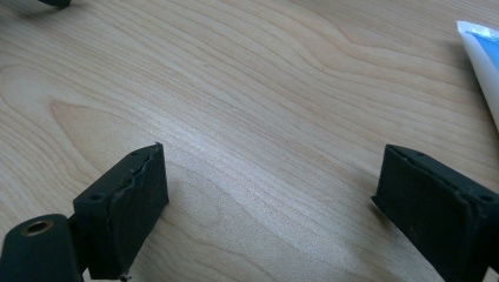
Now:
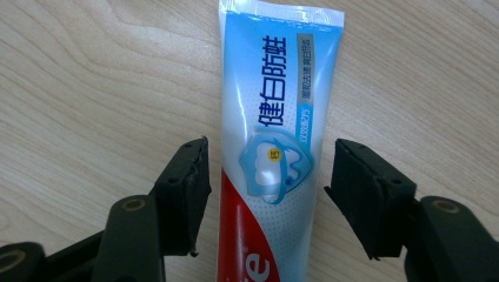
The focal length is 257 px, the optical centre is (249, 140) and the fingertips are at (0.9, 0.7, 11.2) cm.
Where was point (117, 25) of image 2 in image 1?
[348, 44]
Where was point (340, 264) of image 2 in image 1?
out of view
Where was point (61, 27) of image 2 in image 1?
[298, 42]
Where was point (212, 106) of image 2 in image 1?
[456, 108]
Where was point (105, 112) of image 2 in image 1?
[343, 106]
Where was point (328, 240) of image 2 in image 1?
out of view
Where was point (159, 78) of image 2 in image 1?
[395, 83]
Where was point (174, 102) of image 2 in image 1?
[415, 103]
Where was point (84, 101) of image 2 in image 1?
[320, 96]
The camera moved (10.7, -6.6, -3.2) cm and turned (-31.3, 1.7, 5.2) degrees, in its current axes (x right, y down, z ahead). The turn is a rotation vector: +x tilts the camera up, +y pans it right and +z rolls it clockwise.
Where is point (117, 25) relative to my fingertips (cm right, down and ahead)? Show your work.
Match in image 1: (348, 44)
Lens distortion: small
Without the rotation = (348, 44) rotated by (31.3, -1.7, -5.2) degrees = (366, -199)
Parallax in x = 366 - 117 = 249 px
Pixels from centre = 366 - 249 = 117 px
Depth = (focal length · move right - pixels from centre · move ahead) / parallax = (257 · 10.7 - 117 · (-3.2)) / 249 = (2749.9 - (-374.4)) / 249 = 3124.3 / 249 = 12.5 cm
Right of the camera = (x - centre x) · depth / focal length = (117 - 249) · 12.5 / 257 = -6.4 cm
Down from the camera = (y - centre y) · depth / focal length = (25 - 140) · 12.5 / 257 = -5.6 cm
From the fingertips = (right, down, depth) - fingertips = (-6.4, -5.6, 12.5) - (0.9, 0.7, 11.2) = (-7.3, -6.3, 1.3) cm
Would closing now pinch that exact spot? no
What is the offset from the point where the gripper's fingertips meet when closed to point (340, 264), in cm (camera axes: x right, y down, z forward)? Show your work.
Match in image 1: out of view, so can't triangulate
Depth by eye ≈ 12.9 cm
Right of the camera = (x - centre x) · depth / focal length = (340 - 249) · 12.9 / 257 = 4.6 cm
Down from the camera = (y - centre y) · depth / focal length = (264 - 140) · 12.9 / 257 = 6.2 cm
From the fingertips = (right, down, depth) - fingertips = (4.6, 6.2, 12.9) - (0.9, 0.7, 11.2) = (3.7, 5.5, 1.7) cm
Would closing now pinch that exact spot? no
